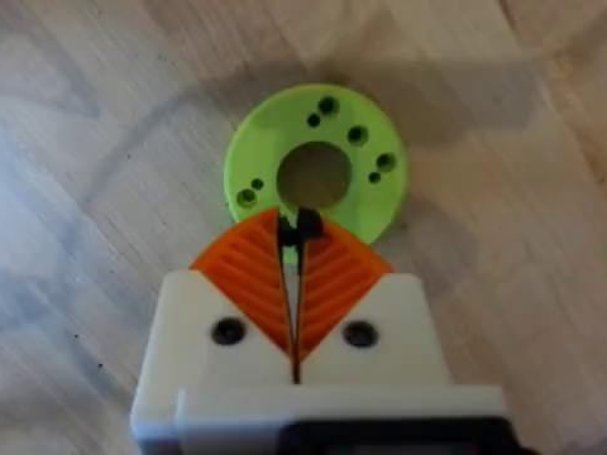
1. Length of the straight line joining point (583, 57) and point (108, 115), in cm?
24.2 cm
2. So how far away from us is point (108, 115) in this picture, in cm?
23.3 cm
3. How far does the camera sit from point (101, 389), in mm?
272 mm
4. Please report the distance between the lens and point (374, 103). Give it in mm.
238 mm
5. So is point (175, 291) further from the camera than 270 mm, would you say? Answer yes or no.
no
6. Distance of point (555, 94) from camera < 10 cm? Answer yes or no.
no
